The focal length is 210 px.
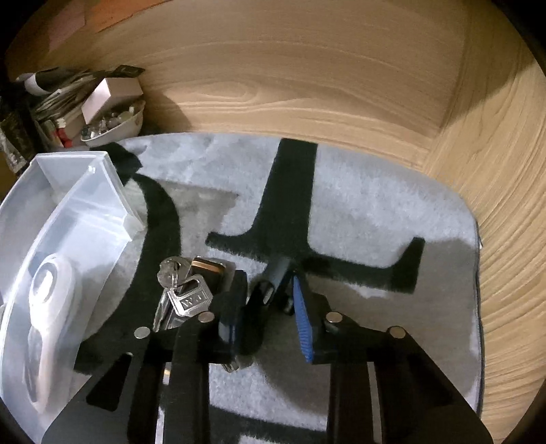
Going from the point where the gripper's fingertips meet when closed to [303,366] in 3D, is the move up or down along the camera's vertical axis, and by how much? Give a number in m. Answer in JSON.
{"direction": "down", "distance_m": 0.045}

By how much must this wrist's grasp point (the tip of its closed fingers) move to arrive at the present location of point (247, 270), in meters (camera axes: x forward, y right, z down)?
(0.010, -0.014, -0.007)

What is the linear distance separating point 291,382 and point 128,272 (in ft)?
0.445

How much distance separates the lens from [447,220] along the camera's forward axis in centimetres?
14.4

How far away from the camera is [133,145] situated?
217 mm

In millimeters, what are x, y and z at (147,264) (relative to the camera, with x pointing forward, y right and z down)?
(138, -89, 28)

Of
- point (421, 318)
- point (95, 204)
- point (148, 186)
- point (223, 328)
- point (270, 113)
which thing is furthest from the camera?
point (270, 113)

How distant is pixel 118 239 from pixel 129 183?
71 millimetres

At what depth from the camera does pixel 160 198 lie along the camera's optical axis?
176mm

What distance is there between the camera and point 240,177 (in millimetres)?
191

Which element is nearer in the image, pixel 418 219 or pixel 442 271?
pixel 442 271

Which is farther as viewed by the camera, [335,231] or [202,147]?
[202,147]

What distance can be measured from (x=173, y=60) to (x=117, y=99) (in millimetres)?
93

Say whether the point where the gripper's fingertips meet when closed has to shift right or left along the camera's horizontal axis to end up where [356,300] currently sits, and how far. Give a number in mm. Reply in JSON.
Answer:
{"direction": "right", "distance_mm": 59}

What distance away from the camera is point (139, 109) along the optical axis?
223 mm

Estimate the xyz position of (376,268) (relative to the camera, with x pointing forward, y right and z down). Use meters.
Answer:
(0.141, 0.082, 0.031)

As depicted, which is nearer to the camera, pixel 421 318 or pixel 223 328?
pixel 223 328

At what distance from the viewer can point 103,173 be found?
0.336ft

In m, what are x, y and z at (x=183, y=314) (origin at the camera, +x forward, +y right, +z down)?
(0.108, -0.048, 0.050)

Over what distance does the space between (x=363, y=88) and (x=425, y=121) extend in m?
0.099

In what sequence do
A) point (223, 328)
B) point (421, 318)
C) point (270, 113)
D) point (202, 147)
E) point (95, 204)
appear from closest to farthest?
point (223, 328) → point (421, 318) → point (95, 204) → point (202, 147) → point (270, 113)

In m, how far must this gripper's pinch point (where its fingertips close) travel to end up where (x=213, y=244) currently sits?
0.051

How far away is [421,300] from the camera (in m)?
0.122

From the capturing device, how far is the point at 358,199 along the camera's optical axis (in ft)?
0.575

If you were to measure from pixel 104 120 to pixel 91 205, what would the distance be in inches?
5.51

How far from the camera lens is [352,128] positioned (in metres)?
0.243

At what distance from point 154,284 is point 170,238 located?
0.129 feet
